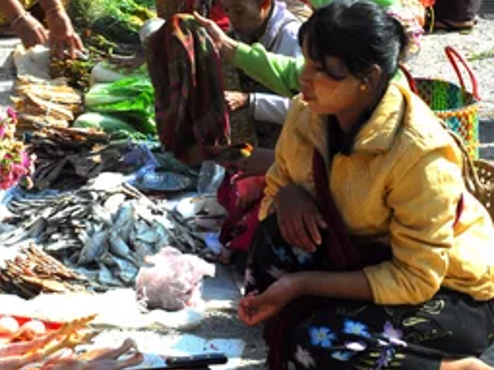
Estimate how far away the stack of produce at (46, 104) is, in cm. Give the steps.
Edge pixels: (11, 102), (81, 102)
Actual span ~ 29.1 cm
Apparent span = 81 - 11 = 70 px
Focal length ~ 1490 px
Depth = focal length * actual span / apparent span = 1490 * 29.1 / 70 = 619.4 cm
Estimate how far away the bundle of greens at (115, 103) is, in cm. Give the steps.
Edge pixels: (83, 103), (154, 103)
Actual span ~ 29.2 cm
Apparent span = 154 - 83 = 71 px
Depth = focal length * actual span / apparent span = 1490 * 29.2 / 71 = 612.8 cm
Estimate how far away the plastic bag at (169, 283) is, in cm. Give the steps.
Edge pixels: (136, 275), (213, 275)
Actual span ~ 23.8 cm
Apparent span = 213 - 136 = 77 px
Depth = focal length * actual span / apparent span = 1490 * 23.8 / 77 = 460.5 cm
